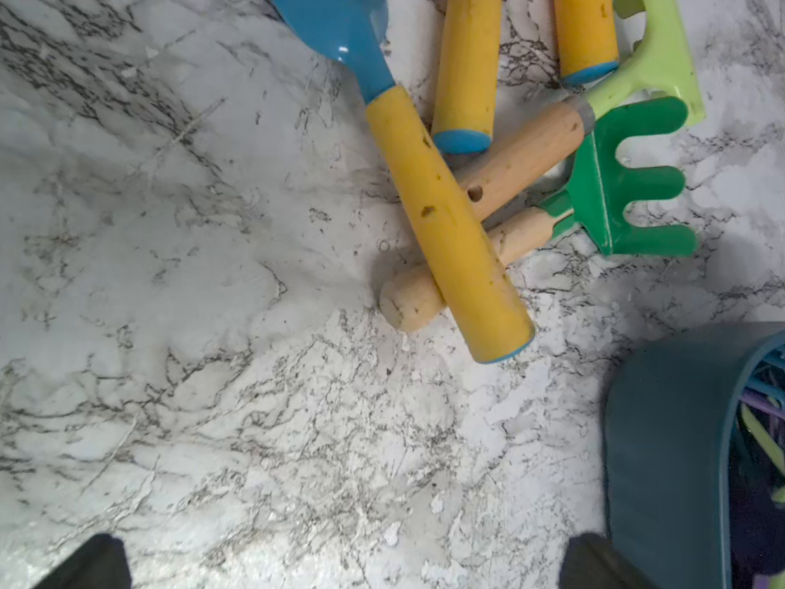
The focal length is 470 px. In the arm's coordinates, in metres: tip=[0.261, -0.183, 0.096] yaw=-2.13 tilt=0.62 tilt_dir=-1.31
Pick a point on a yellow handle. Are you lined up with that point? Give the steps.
Yellow handle: pixel (487, 308)
Where the gripper would land, going straight down: (231, 428)
Error right in the image ≈ 0.082 m
Error up in the image ≈ 0.042 m
Image right, in the arm's axes = (cos(yaw), sin(yaw)) = (cos(-2.13), sin(-2.13)) = (-0.531, -0.848)
Image up, in the arm's axes = (-sin(yaw), cos(yaw)) = (0.848, -0.531)
Move = error right · image right + error up · image up = 0.082 · (-0.531, -0.848) + 0.042 · (0.848, -0.531) = (-0.008, -0.092) m
New position = tip + move = (0.261, -0.183) + (-0.008, -0.092) = (0.253, -0.275) m
Distance to move = √((-0.008)² + (-0.092)²) = 0.092 m
Lined up (within 0.02 m)? 0.092 ≥ 0.02, so no
